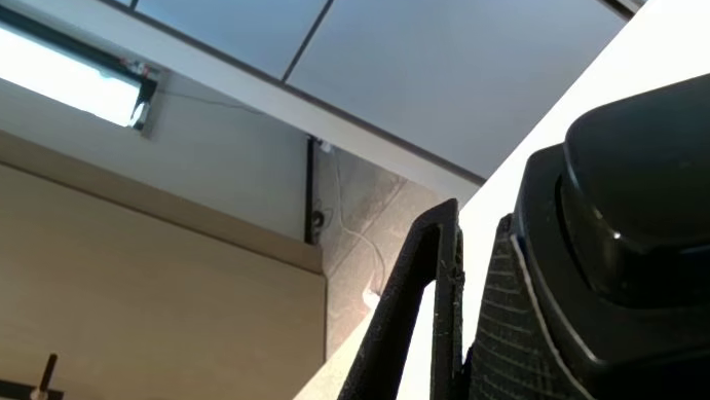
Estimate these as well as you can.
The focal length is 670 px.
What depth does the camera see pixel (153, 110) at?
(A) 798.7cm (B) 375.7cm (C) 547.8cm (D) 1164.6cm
(B) 375.7cm
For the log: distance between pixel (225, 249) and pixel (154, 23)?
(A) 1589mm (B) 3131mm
(A) 1589mm
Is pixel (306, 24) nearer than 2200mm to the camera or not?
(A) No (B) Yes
(B) Yes
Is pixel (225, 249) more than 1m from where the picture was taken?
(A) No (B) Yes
(B) Yes
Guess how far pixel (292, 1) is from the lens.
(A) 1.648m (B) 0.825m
(A) 1.648m
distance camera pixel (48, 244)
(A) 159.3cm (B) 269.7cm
(B) 269.7cm
